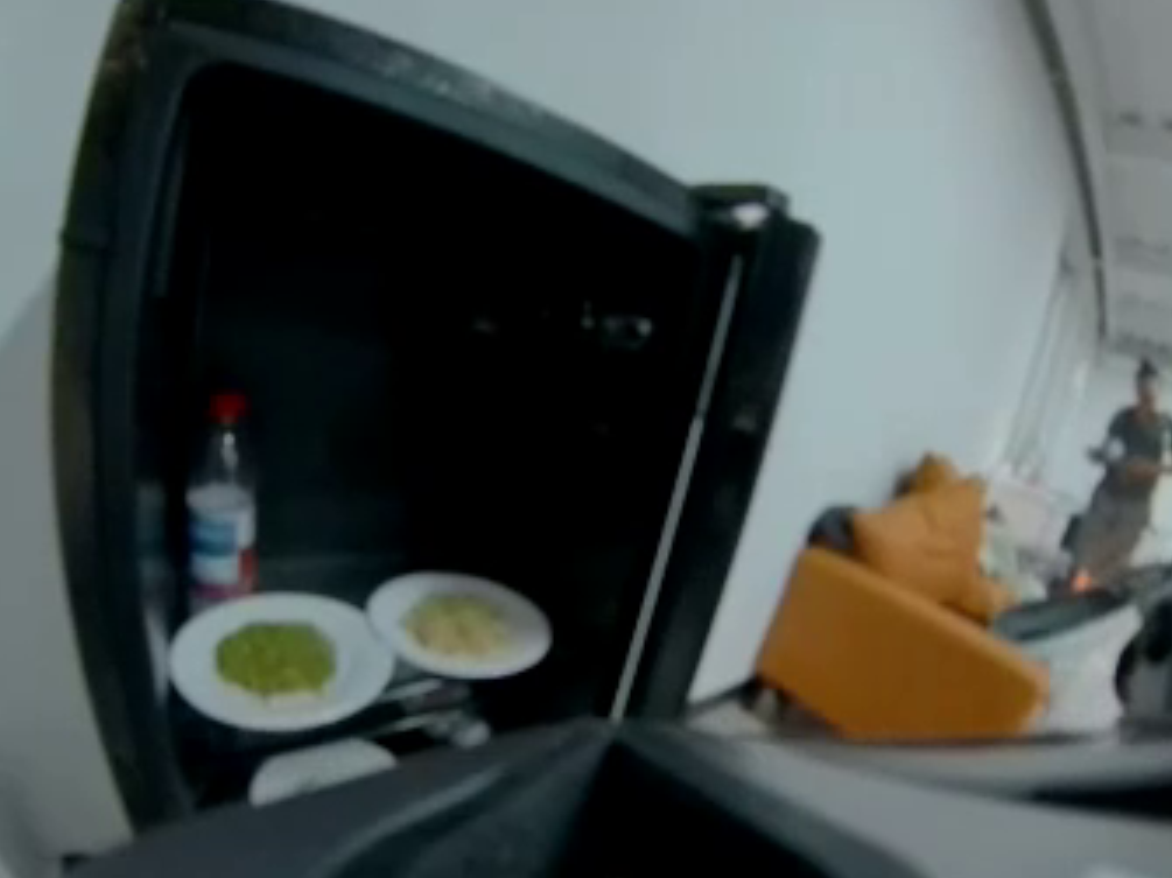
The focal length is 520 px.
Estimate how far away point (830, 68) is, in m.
0.841
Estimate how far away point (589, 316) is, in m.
0.368
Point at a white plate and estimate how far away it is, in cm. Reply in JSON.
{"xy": [526, 631], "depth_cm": 43.0}
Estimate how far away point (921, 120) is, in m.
1.095
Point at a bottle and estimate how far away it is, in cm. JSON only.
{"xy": [225, 519], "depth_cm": 41.0}
